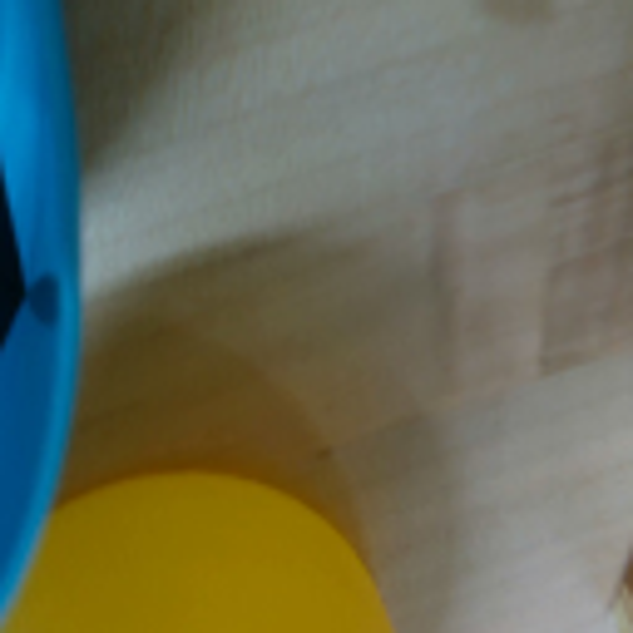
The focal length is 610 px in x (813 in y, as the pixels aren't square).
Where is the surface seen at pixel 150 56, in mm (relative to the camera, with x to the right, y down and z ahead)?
(-25, -29, 92)

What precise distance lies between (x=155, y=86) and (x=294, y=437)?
0.059 m

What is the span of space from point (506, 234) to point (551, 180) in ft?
0.034

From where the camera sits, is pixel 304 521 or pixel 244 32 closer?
pixel 244 32

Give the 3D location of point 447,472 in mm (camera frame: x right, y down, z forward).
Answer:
(29, 26, 136)

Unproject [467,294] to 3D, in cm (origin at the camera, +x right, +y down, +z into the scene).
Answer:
(2.9, -0.3, 11.8)

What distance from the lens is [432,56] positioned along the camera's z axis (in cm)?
9.8

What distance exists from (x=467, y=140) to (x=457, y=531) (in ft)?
0.239

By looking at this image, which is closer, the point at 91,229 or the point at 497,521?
the point at 91,229

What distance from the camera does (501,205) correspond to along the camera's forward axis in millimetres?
111

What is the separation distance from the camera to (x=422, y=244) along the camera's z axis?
0.112 meters

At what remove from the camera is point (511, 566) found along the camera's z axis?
0.153m

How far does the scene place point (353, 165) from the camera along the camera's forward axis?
0.104 metres

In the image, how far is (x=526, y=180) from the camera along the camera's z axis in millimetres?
110

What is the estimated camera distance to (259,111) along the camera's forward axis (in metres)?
0.097

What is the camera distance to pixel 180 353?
0.372ft

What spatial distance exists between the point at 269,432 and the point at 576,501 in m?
0.076

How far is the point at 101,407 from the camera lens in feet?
0.380
